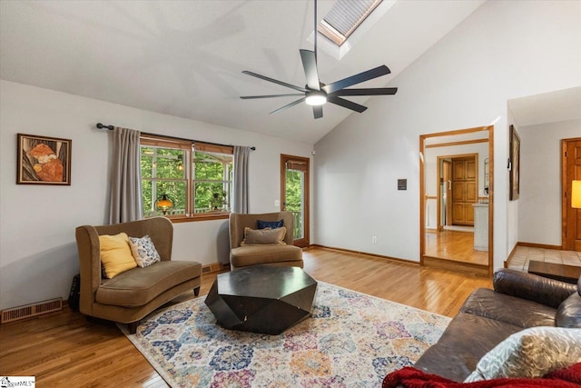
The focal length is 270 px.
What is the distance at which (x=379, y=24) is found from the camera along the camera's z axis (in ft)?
12.2

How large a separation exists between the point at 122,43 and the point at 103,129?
1.16 metres

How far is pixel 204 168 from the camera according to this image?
4590 millimetres

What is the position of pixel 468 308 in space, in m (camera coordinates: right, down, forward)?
(1.33, 0.85, 2.00)

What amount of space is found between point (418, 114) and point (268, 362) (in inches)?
178

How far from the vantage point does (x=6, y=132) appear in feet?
9.17

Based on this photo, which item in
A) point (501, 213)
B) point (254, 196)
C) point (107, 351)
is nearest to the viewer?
point (107, 351)

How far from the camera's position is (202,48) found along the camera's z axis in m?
3.15

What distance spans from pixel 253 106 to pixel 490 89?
3.65 metres

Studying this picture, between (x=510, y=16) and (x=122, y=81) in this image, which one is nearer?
(x=122, y=81)

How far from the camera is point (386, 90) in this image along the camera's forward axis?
8.23ft

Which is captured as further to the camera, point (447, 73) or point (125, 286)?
point (447, 73)

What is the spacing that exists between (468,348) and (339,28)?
404cm

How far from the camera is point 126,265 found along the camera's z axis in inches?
115

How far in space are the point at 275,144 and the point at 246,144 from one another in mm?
744

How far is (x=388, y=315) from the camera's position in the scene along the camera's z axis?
2818 mm

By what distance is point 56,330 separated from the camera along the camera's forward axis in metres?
2.62

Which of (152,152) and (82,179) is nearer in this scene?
(82,179)

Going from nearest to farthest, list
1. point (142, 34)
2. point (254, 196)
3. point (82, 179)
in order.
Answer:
point (142, 34)
point (82, 179)
point (254, 196)

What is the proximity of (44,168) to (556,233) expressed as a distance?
8.58 metres

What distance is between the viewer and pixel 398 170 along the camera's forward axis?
5035 mm

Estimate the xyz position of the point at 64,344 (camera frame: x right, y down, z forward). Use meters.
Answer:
(-1.98, 1.33, 2.36)

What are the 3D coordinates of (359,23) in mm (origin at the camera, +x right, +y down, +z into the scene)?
(977, -2432, 3828)
